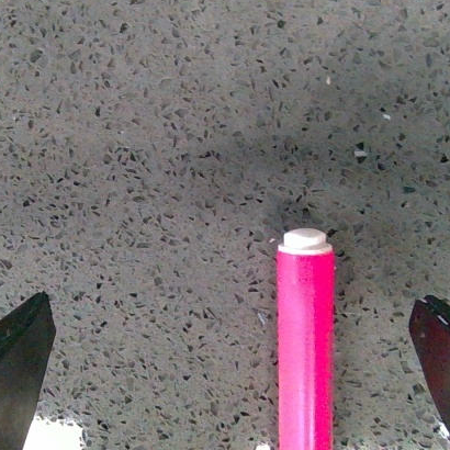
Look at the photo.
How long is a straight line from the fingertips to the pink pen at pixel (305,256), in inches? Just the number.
1.2

